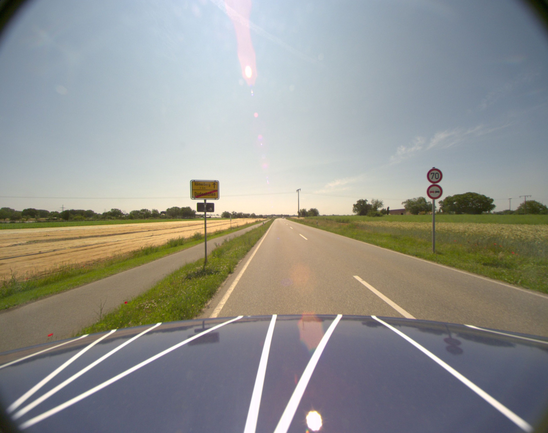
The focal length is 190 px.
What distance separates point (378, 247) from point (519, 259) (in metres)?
4.47

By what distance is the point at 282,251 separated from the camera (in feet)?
30.0

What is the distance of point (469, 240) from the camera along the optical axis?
8.13m

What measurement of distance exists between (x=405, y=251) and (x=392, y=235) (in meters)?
5.11

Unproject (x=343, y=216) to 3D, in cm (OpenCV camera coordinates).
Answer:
(1777, -64, 4991)

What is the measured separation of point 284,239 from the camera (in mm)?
14042

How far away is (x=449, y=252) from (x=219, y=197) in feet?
31.4

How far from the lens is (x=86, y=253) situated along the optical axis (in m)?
14.4

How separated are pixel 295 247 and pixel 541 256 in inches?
324

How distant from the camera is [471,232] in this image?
9.10 metres

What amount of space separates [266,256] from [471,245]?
8785 millimetres

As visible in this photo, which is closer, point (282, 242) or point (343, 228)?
point (282, 242)

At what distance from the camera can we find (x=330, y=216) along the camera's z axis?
235ft

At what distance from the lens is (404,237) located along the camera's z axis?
1148 centimetres

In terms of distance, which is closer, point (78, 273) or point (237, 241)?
point (78, 273)

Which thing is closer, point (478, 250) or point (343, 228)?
point (478, 250)

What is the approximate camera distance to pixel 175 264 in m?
8.82

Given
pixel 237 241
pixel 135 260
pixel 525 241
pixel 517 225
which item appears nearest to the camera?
pixel 525 241

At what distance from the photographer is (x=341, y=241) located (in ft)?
41.8

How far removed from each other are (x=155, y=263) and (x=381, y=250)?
1083 centimetres

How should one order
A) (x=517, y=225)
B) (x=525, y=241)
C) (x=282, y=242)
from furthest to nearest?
(x=517, y=225) → (x=282, y=242) → (x=525, y=241)

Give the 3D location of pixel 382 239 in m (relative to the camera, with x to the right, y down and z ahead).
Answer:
(6.16, 1.18, 11.07)

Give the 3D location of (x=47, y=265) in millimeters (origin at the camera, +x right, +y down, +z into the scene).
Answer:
(-12422, 2552, 10485)
